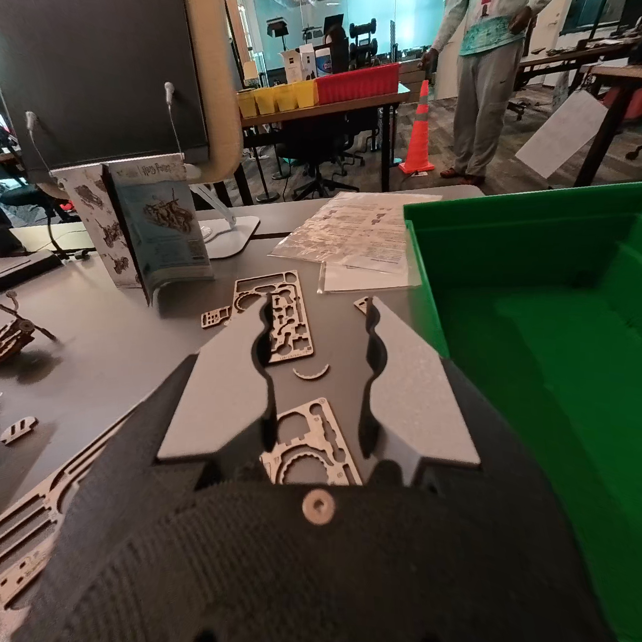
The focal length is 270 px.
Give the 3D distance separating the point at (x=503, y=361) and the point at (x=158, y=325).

~0.388 m.

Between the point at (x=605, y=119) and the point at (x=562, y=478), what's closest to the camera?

The point at (x=562, y=478).

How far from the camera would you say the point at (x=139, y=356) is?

~0.310 m.

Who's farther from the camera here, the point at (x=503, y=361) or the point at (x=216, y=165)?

The point at (x=216, y=165).

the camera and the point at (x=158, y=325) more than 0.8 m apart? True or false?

False.

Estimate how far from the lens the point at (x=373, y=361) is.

~0.109 m.

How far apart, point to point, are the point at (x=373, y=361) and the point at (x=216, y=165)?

~0.370 m.

